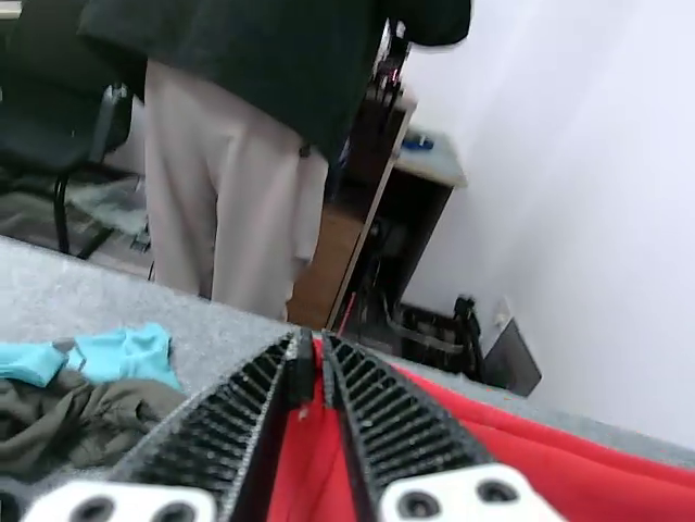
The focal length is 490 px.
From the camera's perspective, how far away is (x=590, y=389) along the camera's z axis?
3.425ft

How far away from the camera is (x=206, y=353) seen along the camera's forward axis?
0.599m

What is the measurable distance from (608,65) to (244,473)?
129.1 centimetres

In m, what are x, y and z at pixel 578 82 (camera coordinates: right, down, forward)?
(0.583, -0.413, 1.187)

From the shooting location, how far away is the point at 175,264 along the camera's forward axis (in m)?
0.921

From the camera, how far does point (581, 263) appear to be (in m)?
1.119

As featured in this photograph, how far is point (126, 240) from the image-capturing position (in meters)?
1.964

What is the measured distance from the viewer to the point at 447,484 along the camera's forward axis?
75 millimetres

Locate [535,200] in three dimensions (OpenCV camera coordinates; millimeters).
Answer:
(538, -145, 1323)

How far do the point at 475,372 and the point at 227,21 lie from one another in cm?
119.1

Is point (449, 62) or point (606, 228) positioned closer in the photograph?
point (606, 228)

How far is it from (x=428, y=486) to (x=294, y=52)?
649 millimetres

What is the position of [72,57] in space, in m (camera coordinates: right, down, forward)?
(-1.056, -0.794, 1.992)

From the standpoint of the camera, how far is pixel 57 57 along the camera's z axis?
198.3 cm

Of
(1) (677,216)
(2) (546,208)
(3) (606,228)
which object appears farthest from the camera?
(2) (546,208)

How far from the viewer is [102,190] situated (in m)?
2.250

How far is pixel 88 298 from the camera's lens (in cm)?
63.3

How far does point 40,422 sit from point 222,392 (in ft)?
1.395

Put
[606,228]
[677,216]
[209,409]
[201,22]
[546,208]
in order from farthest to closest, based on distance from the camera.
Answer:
[546,208], [606,228], [677,216], [201,22], [209,409]

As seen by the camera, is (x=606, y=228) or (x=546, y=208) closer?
(x=606, y=228)

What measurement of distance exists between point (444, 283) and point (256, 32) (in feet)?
3.679

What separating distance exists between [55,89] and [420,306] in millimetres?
1749

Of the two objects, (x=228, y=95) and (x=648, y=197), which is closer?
(x=228, y=95)
